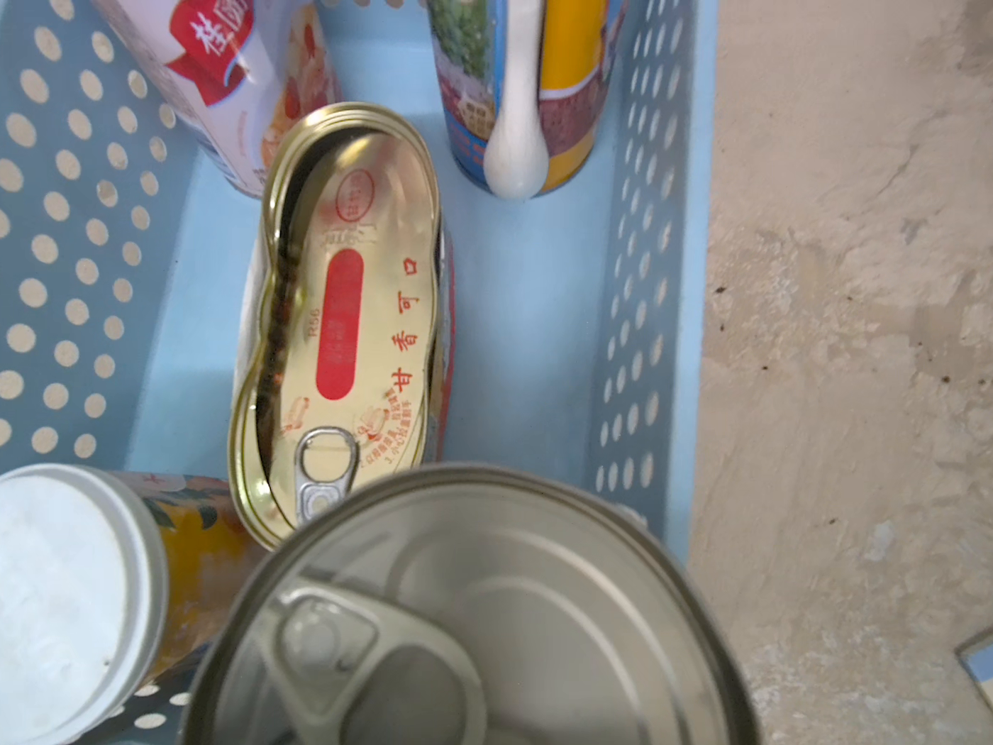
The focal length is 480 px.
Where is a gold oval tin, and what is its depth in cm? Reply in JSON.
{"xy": [345, 318], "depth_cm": 16.6}
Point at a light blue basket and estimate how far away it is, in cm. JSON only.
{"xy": [41, 281], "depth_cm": 16.4}
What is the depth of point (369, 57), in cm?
22.8
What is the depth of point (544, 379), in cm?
19.9
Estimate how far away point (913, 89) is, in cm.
20.7
